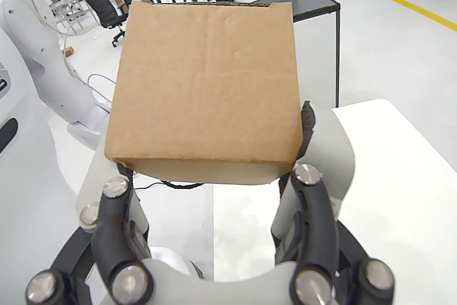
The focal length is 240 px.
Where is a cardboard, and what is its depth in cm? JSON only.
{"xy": [206, 105], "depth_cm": 10.2}
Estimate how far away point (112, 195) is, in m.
0.082
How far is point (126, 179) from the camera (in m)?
0.089
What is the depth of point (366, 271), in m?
0.070
